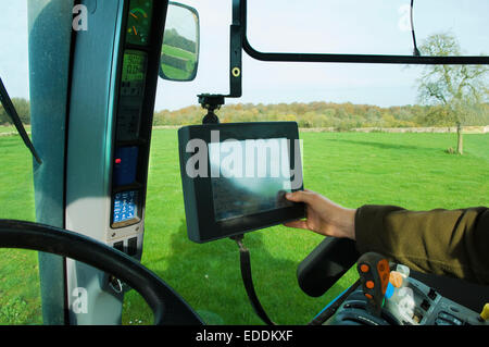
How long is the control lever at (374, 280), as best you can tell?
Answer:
Approximately 13.9 cm.
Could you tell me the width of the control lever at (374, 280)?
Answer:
6.2 cm wide.
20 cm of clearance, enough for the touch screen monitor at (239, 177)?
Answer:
No.
